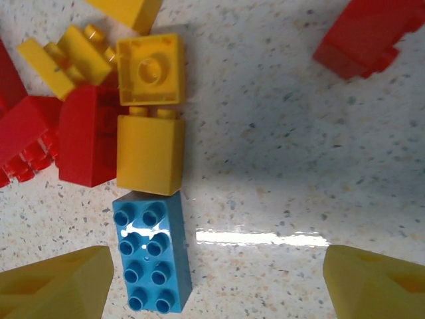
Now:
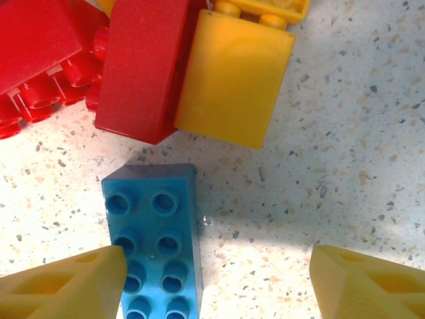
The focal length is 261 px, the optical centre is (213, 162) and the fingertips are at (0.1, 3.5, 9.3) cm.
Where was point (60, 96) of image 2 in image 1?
[46, 154]
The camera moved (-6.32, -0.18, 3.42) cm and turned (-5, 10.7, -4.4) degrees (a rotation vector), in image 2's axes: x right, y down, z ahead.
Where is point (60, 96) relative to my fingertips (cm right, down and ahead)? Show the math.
In image 1: (46, 154)
Lens distortion: small
Without the rotation = (46, 154) rotated by (5, -10.7, 4.4) degrees = (-33, 111)
Shift in x = -33 - 60 = -93 px
Pixels from centre = -33 - 213 = -246 px
Depth = (focal length * move right - pixels from centre * move ahead) / shift = (261 * (-6.32) - (-246) * 3.42) / (-93) = (-1649.52 - (-841.32)) / (-93) = -808.2 / (-93) = 8.7 cm
Right of the camera = (x - centre x) * depth / focal length = (60 - 213) * 8.7 / 261 = -5.1 cm
Down from the camera = (y - centre y) * depth / focal length = (96 - 162) * 8.7 / 261 = -2.2 cm
Offset = (right, down, depth) - fingertips = (-5.1, -2.2, 8.7) - (0.1, 3.5, 9.3) = (-5.2, -5.7, -0.6) cm
Would closing now pinch that exact spot? no
